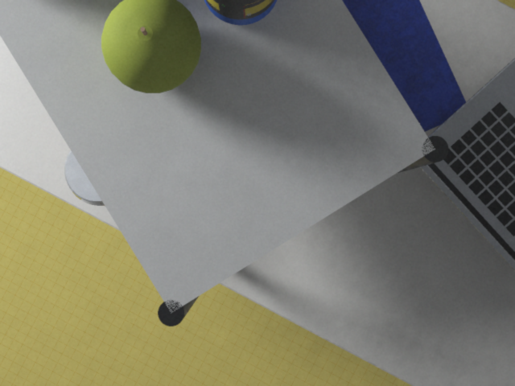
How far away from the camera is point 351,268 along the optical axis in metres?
1.086

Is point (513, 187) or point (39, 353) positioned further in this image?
point (39, 353)

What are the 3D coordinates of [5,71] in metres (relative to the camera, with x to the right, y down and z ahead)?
(-0.351, -0.170, 1.092)

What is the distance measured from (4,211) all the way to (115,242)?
10.78 inches

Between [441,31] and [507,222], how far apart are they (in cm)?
27.9

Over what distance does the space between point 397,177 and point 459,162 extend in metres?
0.085

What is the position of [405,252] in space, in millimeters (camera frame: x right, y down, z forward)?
(204, 83, 1086)

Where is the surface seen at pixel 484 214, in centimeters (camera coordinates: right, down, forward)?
(31.1, 2.9, 107.5)

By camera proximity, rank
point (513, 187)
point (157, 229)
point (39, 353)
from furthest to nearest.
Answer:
point (39, 353), point (513, 187), point (157, 229)

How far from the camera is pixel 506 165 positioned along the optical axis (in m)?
1.076

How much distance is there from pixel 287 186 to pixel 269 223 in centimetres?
2.6

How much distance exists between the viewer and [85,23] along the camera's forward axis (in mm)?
501

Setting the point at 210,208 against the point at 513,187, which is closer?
the point at 210,208

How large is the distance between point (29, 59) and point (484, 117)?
737 mm

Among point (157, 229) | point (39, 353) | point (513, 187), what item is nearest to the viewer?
point (157, 229)

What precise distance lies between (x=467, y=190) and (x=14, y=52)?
0.731 meters

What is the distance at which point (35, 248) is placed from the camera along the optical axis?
1.862m

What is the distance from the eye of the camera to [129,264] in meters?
1.862

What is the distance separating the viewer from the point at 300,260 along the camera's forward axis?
1.086m

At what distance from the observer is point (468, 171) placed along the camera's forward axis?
1.076 m

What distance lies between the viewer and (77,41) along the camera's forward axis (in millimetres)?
500

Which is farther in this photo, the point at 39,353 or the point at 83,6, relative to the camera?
the point at 39,353

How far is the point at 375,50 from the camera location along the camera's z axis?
1.092 metres
